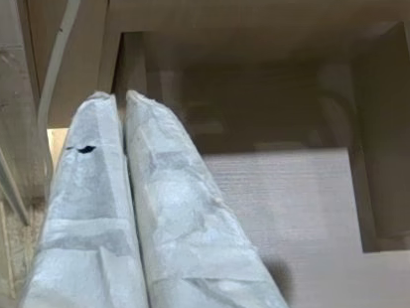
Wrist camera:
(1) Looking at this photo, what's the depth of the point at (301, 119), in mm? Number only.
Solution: 601
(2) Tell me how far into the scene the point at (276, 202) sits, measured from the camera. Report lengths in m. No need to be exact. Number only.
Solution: 0.58
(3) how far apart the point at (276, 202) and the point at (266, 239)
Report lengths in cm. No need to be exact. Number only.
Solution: 3
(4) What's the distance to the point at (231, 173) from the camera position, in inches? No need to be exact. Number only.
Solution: 23
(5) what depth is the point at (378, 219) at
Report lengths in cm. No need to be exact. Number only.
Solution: 58
